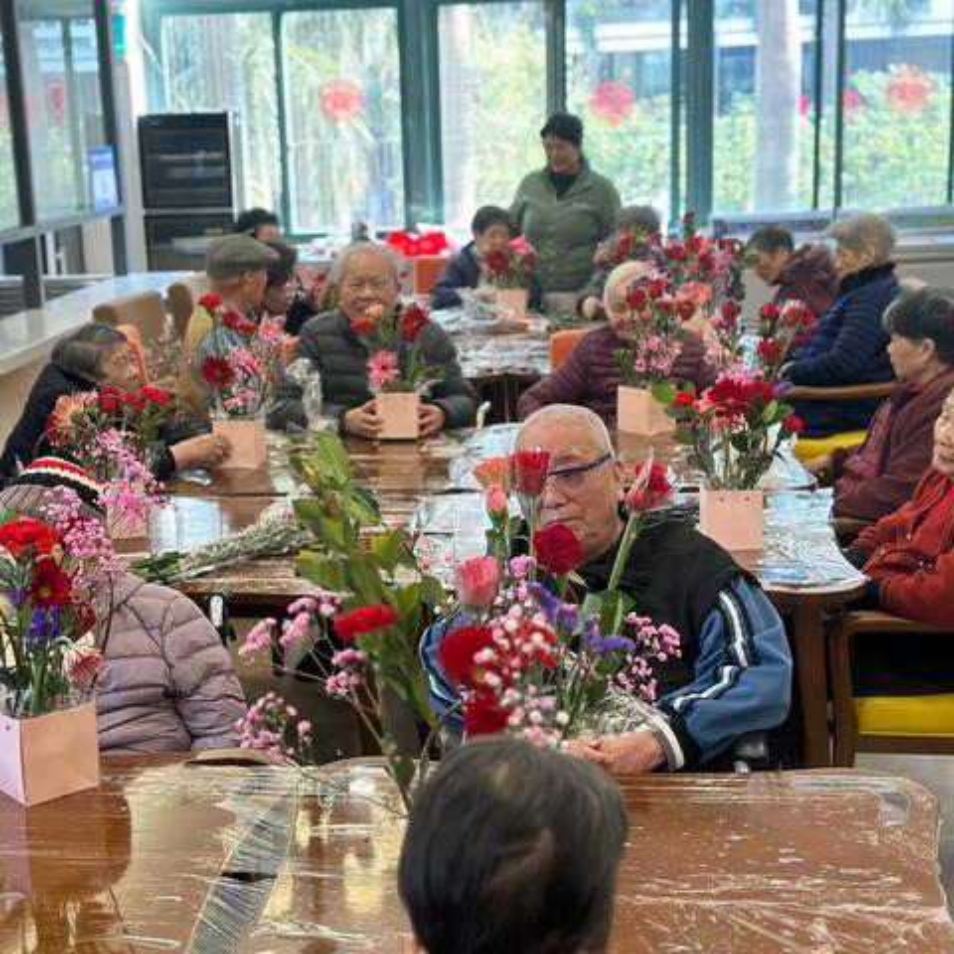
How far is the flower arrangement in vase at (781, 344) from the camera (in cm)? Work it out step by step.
Edges: (773, 302), (773, 380)
True size ≈ 24.7 cm
Apparent size = 380 - 302 = 78 px
Focal length ≈ 1480 px
Depth = focal length * true size / apparent size = 1480 * 24.7 / 78 = 468.7 cm
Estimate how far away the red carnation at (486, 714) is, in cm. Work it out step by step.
Edges: (463, 716), (508, 716)
True size ≈ 4.7 cm
Apparent size = 508 - 463 = 45 px
Depth = focal length * true size / apparent size = 1480 * 4.7 / 45 = 154.6 cm
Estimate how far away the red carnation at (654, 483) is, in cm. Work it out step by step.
Edges: (650, 459), (650, 512)
True size ≈ 6.9 cm
Apparent size = 512 - 459 = 53 px
Depth = focal length * true size / apparent size = 1480 * 6.9 / 53 = 192.7 cm
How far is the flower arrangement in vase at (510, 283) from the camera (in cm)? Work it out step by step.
Edges: (516, 238), (516, 319)
True size ≈ 37.7 cm
Apparent size = 319 - 238 = 81 px
Depth = focal length * true size / apparent size = 1480 * 37.7 / 81 = 688.8 cm
